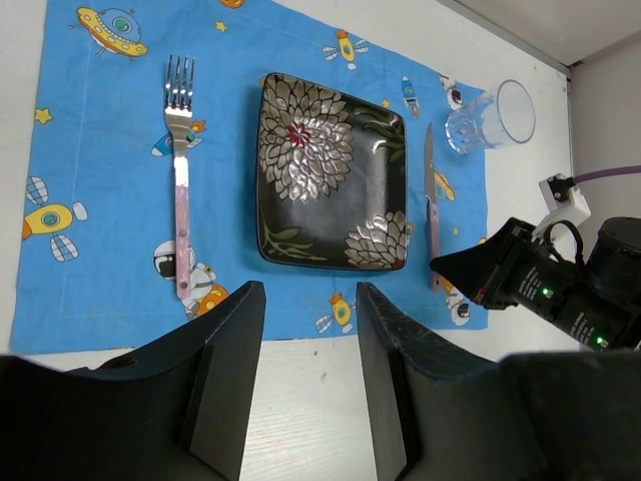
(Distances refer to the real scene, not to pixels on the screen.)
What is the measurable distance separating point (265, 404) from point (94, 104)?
1.007 feet

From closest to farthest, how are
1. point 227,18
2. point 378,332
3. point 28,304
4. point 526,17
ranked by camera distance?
point 378,332 < point 28,304 < point 227,18 < point 526,17

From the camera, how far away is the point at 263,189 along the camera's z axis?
1.237 ft

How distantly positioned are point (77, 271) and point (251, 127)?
0.665 feet

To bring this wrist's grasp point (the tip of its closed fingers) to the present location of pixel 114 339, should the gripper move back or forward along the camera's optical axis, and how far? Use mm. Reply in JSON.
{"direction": "forward", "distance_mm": 165}

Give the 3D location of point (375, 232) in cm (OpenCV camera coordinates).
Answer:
(6.0, -1.5, 45.3)

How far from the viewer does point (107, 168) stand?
0.320 m

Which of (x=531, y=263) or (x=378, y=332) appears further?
(x=531, y=263)

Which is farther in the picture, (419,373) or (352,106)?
(352,106)

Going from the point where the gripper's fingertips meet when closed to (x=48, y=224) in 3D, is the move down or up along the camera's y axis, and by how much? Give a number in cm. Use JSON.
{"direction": "up", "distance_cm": 3.2}

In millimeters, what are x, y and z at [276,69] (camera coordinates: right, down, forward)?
(-49, -186, 412)

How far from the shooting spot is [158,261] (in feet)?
1.104

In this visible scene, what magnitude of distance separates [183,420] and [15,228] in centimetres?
30.2

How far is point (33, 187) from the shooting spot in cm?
29.3

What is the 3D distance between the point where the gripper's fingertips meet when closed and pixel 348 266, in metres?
0.267

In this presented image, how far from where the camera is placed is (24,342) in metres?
0.283

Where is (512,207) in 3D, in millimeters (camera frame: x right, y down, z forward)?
(303, -61, 625)

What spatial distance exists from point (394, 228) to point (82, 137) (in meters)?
0.321

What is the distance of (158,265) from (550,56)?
2.630 ft

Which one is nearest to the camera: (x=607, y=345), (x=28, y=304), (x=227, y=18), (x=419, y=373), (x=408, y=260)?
(x=419, y=373)

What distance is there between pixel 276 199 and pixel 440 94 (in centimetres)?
31.3

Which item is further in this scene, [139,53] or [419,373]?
[139,53]

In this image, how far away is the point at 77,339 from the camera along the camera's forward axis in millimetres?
301

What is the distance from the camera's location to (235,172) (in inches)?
14.90

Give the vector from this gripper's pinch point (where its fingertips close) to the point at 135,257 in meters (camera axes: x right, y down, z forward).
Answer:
(-0.151, -0.007, 0.178)

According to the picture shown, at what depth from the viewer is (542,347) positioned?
0.645m

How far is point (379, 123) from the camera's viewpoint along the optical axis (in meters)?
0.459
